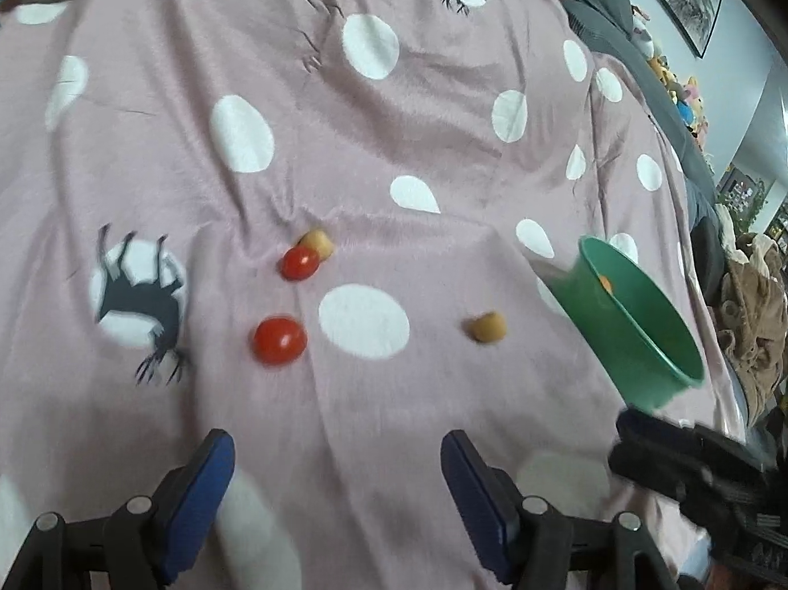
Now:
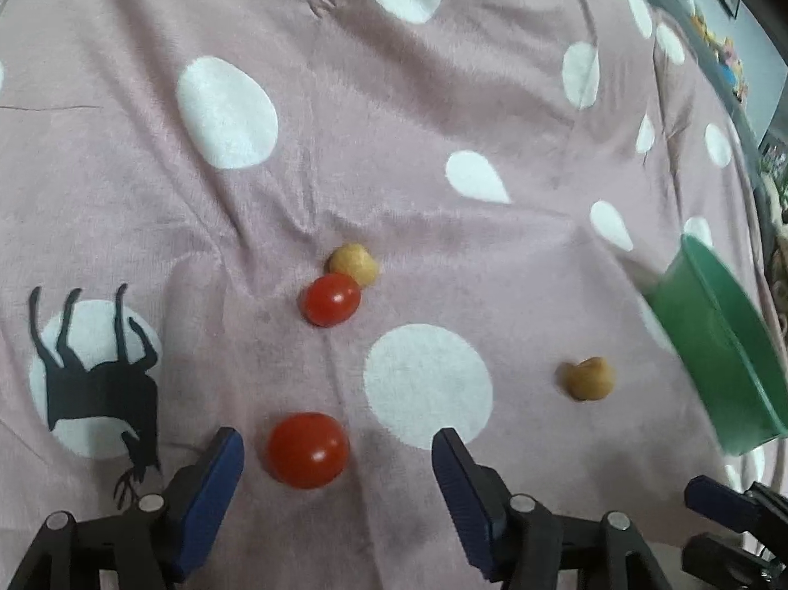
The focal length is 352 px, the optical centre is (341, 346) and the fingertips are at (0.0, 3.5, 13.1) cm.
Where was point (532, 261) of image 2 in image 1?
[450, 252]
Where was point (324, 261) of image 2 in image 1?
[297, 241]
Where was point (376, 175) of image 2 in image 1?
[337, 187]
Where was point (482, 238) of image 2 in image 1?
[412, 235]
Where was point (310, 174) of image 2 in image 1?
[292, 182]
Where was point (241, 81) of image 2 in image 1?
[252, 113]
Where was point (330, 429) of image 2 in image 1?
[293, 328]
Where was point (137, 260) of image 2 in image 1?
[175, 221]
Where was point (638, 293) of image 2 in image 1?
[538, 275]
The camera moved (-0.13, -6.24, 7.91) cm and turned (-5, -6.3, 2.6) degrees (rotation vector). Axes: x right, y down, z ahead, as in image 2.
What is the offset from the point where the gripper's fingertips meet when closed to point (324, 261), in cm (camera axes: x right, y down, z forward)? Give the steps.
Same point in image 1: (297, 241)
Lens distortion: too large to triangulate
Estimated depth ~ 19.2 cm
Right of the camera ~ -1.0 cm
Down from the camera ~ -4.8 cm
Offset = (right, down, depth) - fingertips = (-1.0, -4.8, 19.2) - (0.0, 3.5, 13.1) = (-1.0, -8.3, 6.1) cm
Would closing now pinch that exact spot? no
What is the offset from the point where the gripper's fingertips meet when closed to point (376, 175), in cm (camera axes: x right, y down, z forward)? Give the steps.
Same point in image 1: (337, 187)
Lens distortion: too large to triangulate
Estimated depth ~ 20.0 cm
Right of the camera ~ 2.1 cm
Down from the camera ~ -10.7 cm
Offset = (right, down, depth) - fingertips = (2.1, -10.7, 20.0) - (0.0, 3.5, 13.1) = (2.1, -14.2, 6.9) cm
Would closing now pinch that exact spot? no
